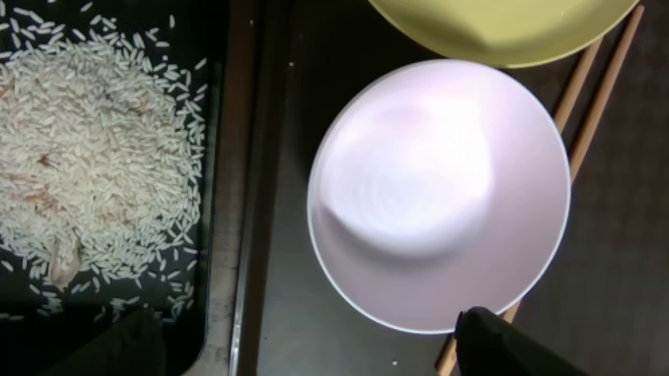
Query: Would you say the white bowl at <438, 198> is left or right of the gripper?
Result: Looks like right.
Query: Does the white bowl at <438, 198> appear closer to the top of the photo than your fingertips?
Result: Yes.
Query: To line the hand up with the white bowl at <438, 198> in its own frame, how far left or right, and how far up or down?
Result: The gripper should go 7.1 centimeters to the right and 4.1 centimeters down.
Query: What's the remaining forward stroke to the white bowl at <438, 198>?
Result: Approximately 13.5 centimeters.
